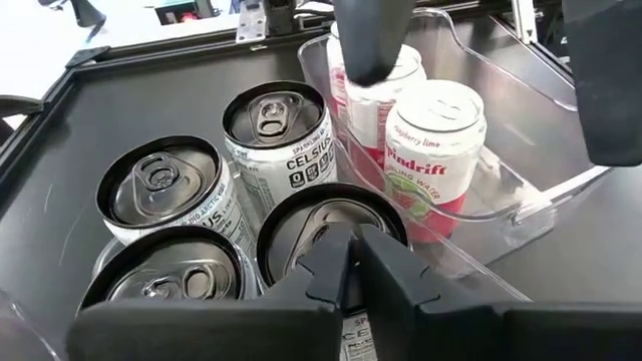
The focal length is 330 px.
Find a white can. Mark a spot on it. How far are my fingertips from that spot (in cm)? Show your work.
Where the fingertips would meet: pixel (354, 240), depth ≈ 11.0 cm
White can: pixel (435, 126), depth ≈ 19.7 cm
Ahead = object depth - fingertip depth = 19.7 - 11.0 = 8.7 cm
Right of the fingertips ≈ 5.8 cm
Down from the fingertips ≈ -5.4 cm
Straight-line distance = sqrt(ahead^2 + right^2 + down^2) = sqrt(8.7^2 + 5.8^2 + (-5.4)^2) = 11.8 cm
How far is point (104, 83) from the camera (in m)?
0.49
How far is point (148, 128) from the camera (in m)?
0.41
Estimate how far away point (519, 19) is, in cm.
48.5
